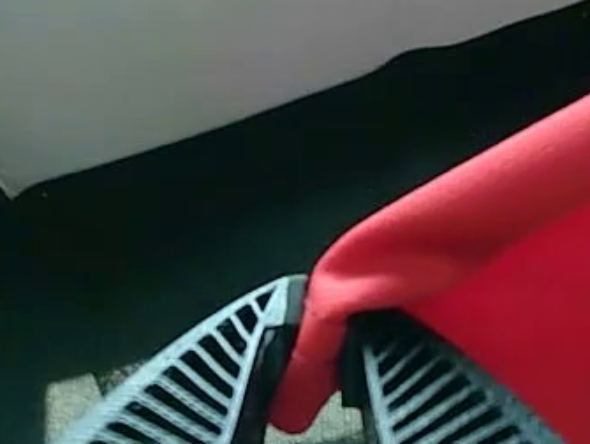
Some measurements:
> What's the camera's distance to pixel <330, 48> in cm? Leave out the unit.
70.4
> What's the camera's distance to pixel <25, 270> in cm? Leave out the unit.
86.3
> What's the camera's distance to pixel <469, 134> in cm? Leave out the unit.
62.9
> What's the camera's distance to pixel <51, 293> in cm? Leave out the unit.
81.1
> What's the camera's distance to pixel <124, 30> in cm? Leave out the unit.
69.4
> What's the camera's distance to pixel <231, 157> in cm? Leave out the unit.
81.1
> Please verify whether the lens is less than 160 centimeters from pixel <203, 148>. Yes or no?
yes
